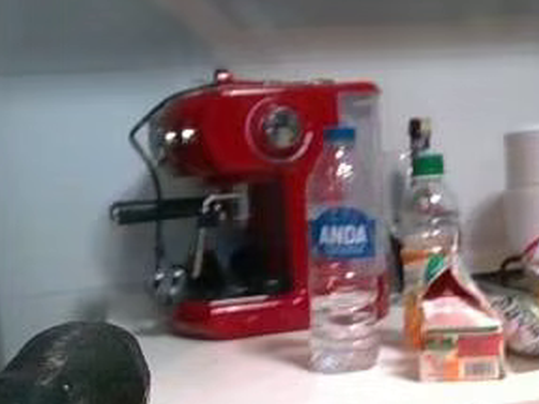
the bottle_width	0.056 m
3D dist the bottle to the red coffee machine	0.292 m
estimated depth of the bottle	0.652 m
the bottle major axis length	0.209 m
